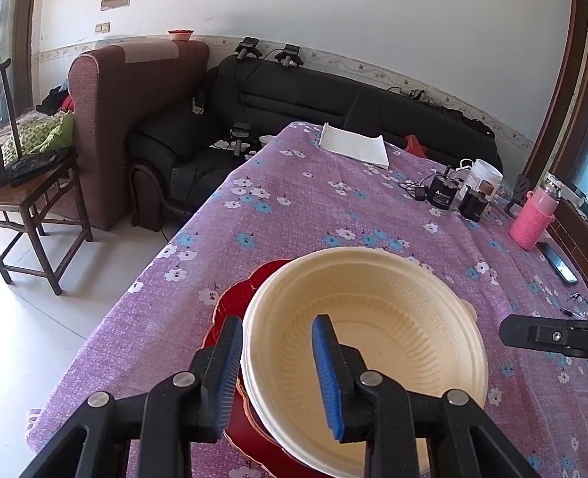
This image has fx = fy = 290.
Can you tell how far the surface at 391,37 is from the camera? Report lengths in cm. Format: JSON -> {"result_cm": 138}
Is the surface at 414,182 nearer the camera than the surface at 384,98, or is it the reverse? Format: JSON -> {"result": "surface at 414,182"}
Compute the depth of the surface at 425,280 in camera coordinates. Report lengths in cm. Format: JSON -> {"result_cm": 18}
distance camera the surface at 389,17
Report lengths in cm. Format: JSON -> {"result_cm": 131}
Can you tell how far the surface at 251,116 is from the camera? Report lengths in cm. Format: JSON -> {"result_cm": 149}
